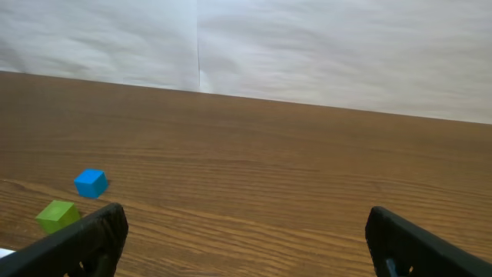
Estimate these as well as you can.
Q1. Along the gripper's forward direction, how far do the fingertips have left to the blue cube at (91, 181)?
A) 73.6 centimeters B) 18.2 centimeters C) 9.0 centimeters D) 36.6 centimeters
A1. B

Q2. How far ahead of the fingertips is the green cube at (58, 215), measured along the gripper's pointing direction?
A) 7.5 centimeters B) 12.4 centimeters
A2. B

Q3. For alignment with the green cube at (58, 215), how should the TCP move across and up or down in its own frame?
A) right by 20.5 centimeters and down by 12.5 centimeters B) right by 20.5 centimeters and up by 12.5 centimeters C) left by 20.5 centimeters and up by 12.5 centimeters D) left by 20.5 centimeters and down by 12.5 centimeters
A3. D

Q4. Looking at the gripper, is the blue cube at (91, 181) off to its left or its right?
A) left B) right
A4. A

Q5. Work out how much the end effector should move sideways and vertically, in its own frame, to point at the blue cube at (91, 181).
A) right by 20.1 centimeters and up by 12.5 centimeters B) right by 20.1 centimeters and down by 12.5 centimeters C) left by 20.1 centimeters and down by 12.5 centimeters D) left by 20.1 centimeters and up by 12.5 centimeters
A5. C

